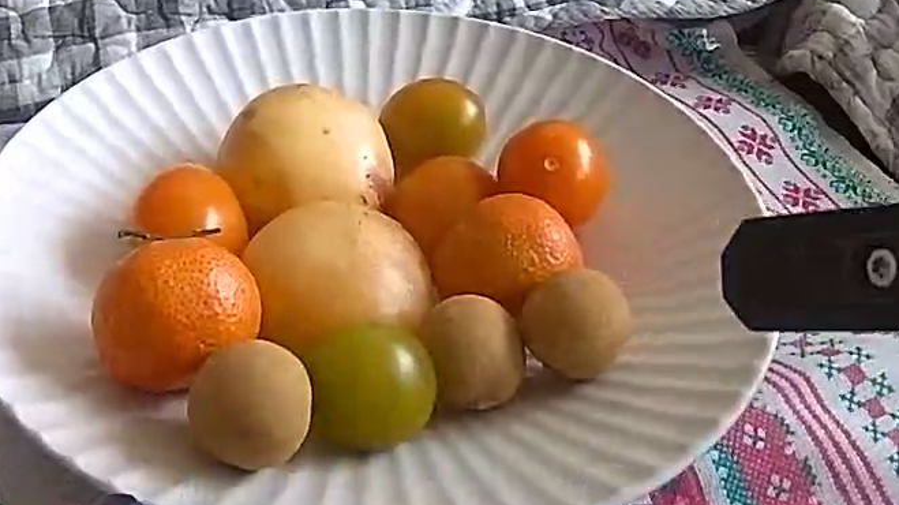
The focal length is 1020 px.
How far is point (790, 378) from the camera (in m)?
0.259
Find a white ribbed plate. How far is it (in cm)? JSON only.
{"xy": [561, 457], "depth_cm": 21.2}
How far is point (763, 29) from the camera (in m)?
0.400
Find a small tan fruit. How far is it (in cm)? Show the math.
Location: (576, 321)
Opposite edges: (540, 360), (615, 284)
Size in pixels = sqrt((615 - 540)^2 + (360 - 284)^2) = 107 px
Real size ≈ 2.5 cm
Depth = focal length * real size / size in pixels = 1020 * 2.5 / 107 = 23.8 cm
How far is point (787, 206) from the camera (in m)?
0.335
